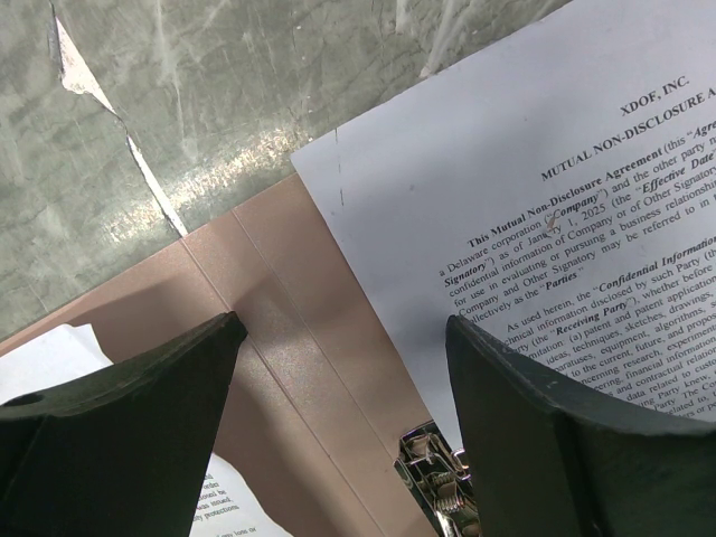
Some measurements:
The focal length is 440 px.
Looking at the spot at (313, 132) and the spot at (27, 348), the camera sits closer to the spot at (313, 132).
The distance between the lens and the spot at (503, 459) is 3.5 inches.
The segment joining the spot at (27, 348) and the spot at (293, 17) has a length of 5.7 inches.
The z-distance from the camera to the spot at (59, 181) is 5.4 inches.
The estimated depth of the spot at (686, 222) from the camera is 5.4 inches.
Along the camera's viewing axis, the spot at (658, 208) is 5.4 inches out.
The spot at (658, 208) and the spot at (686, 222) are 0.4 inches apart.
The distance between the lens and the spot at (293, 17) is 4.8 inches.
